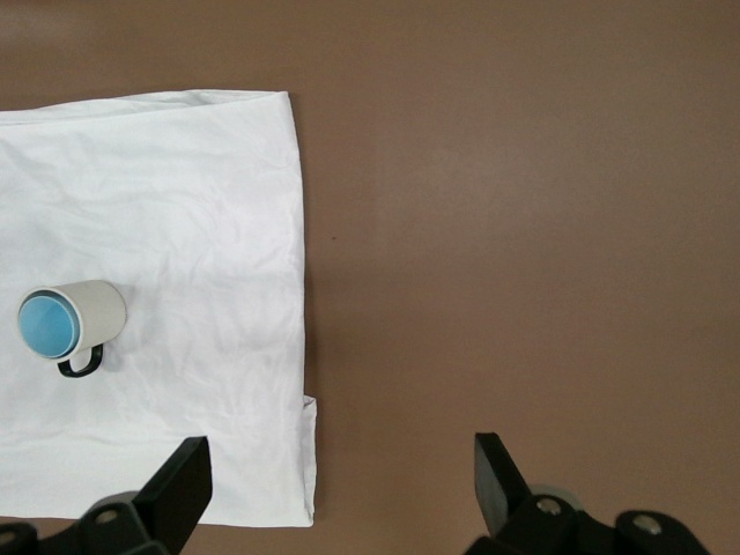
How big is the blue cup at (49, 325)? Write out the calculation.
True size ≈ 7.9 cm
Edge pixels: (39, 294), (60, 357)
Apparent size = √((60 − 39)² + (357 − 294)²) = 66 px
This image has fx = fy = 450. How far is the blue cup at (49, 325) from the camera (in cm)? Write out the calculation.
Distance from the camera = focal length × true size / apparent size = 450 × 7.9 / 66 = 53.9 cm
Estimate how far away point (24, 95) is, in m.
0.60
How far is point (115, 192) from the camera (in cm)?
59.8
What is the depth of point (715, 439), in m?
0.60
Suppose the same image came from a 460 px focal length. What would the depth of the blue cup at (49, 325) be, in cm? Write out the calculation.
Distance from the camera = focal length × true size / apparent size = 460 × 7.9 / 66 = 55.1 cm
